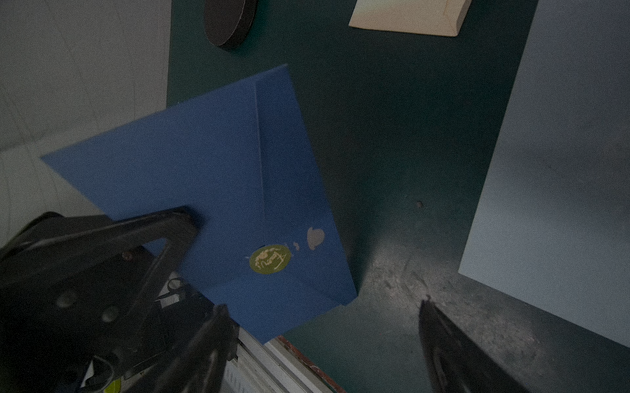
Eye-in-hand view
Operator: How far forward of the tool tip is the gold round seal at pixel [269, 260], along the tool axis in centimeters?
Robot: 7.3 centimeters
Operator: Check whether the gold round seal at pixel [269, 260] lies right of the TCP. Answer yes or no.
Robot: no
